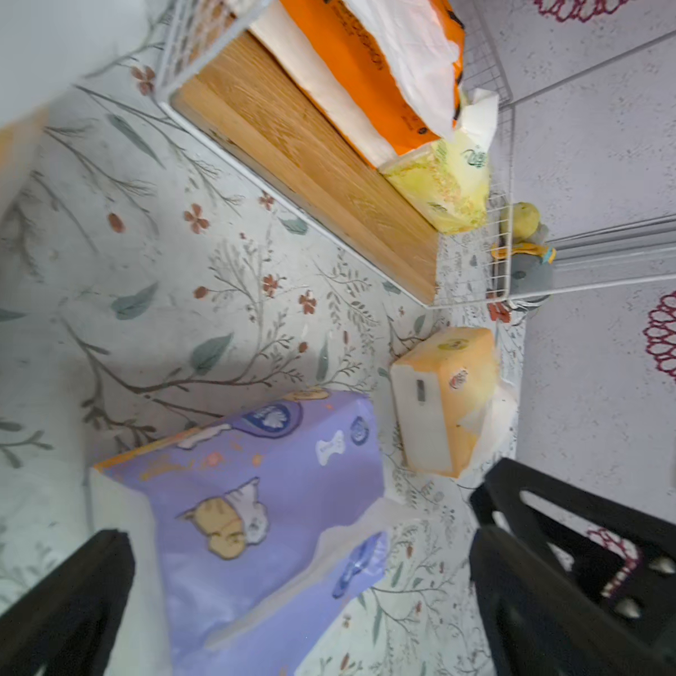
Q: Determine whether the purple pack at (265, 497) is within 1.6 inches of the end-effector fingertips. (Y/N)
A: N
